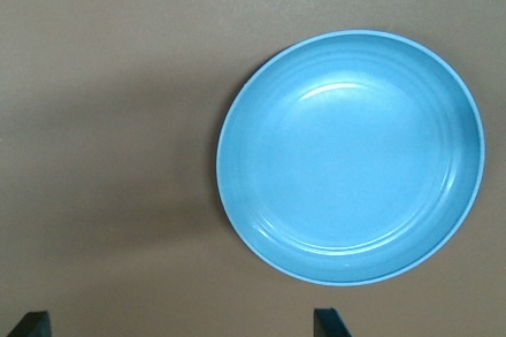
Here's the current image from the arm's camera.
The blue plate @ (350,168) has a width of 19.5 cm.
